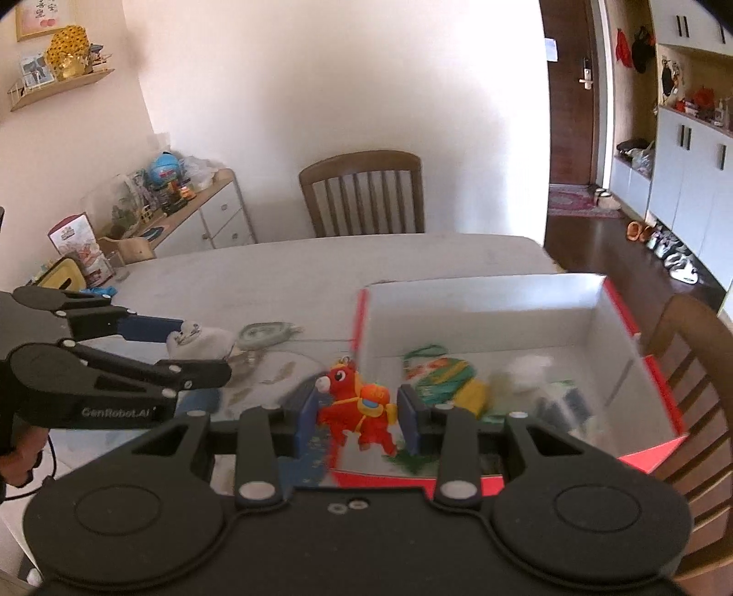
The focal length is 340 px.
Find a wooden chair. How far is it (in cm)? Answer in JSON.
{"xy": [362, 193], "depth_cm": 121.7}
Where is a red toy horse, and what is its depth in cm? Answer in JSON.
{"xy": [358, 408], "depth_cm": 13.2}
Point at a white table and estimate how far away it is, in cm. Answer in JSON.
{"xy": [321, 271], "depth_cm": 59.7}
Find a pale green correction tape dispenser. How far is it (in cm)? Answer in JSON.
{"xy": [266, 333], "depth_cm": 47.4}
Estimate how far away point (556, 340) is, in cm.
36.1
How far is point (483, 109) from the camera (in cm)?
99.0
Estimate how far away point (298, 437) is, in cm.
9.3
